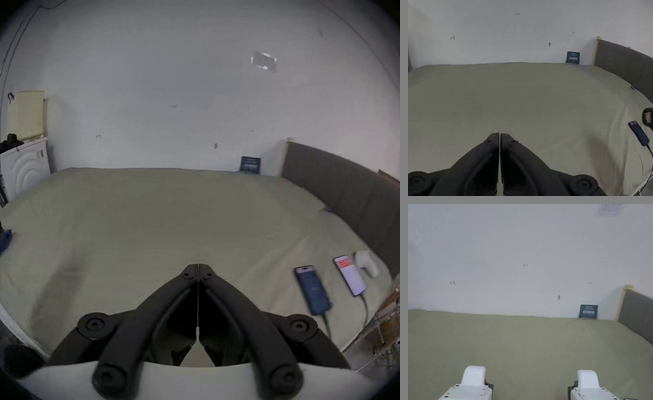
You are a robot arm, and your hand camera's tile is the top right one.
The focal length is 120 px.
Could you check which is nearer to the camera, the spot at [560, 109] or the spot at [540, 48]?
spot at [560, 109]
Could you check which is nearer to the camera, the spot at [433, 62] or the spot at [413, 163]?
spot at [413, 163]
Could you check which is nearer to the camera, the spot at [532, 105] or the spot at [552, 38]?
spot at [532, 105]
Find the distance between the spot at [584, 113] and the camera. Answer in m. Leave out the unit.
0.507
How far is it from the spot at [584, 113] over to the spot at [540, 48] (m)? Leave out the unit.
0.861
